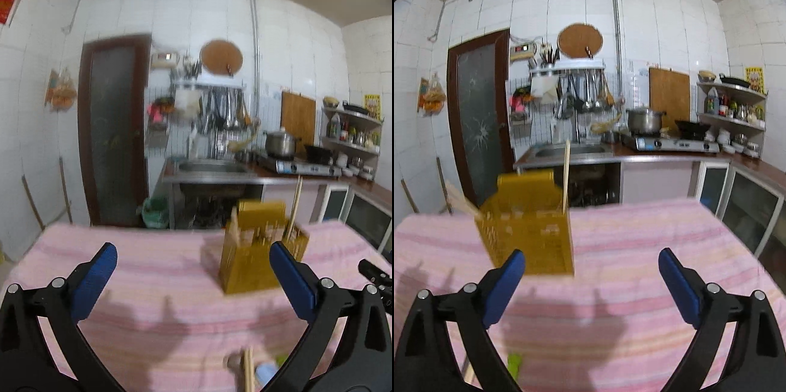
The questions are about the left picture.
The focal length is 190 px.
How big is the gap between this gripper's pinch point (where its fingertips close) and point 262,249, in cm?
20.1

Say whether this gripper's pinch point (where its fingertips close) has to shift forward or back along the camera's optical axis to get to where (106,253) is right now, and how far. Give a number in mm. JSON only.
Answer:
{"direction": "back", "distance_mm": 36}

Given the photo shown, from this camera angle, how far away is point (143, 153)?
4.971ft

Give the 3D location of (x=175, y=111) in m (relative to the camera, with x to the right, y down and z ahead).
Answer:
(-0.151, -0.647, 1.314)

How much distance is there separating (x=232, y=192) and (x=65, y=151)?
1.529m

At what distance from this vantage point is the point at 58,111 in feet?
4.070

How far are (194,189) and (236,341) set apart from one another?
97.0 cm

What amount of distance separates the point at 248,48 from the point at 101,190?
190.7 cm

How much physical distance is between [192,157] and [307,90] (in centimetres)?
136.8

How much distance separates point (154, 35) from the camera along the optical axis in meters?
1.107

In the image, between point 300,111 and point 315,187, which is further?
point 300,111

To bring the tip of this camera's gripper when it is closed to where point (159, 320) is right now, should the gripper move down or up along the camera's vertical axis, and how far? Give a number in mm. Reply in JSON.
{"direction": "down", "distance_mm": 182}

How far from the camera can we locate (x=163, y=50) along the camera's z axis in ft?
3.861

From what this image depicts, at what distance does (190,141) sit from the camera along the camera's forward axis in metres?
1.469

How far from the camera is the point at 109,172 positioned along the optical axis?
5.135 feet

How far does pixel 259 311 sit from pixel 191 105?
4.360 ft

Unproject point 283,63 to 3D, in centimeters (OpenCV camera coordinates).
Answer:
(84.3, -124.1, 129.0)

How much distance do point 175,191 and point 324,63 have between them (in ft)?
6.881

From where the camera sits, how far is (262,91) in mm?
1386

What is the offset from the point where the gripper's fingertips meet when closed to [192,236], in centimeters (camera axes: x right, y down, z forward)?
(-0.6, 7.8, 37.8)

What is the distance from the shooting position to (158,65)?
1213 mm

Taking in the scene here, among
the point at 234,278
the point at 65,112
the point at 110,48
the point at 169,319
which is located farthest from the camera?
the point at 65,112

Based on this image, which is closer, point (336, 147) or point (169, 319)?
point (169, 319)

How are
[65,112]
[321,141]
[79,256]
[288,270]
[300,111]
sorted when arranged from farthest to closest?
1. [321,141]
2. [300,111]
3. [65,112]
4. [79,256]
5. [288,270]

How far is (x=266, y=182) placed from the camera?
108.1 centimetres

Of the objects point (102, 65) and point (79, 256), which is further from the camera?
point (102, 65)

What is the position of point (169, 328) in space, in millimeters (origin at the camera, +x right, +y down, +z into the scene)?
(-42, 221, 250)
